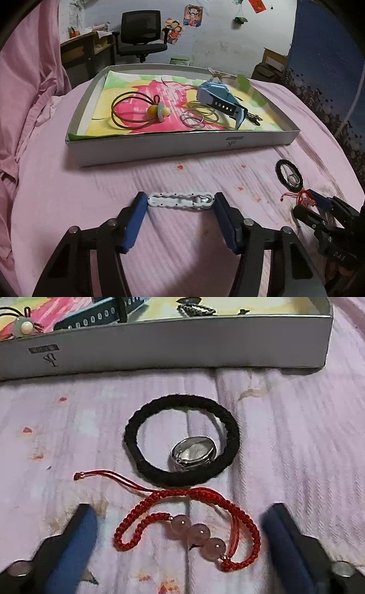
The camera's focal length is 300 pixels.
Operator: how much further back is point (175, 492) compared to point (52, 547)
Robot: 3.4 cm
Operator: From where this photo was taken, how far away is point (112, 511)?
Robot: 11.8 cm
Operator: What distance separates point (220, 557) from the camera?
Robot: 9.6 cm
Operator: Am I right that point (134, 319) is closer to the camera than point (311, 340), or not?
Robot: No
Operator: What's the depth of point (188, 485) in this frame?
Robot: 12.2 cm
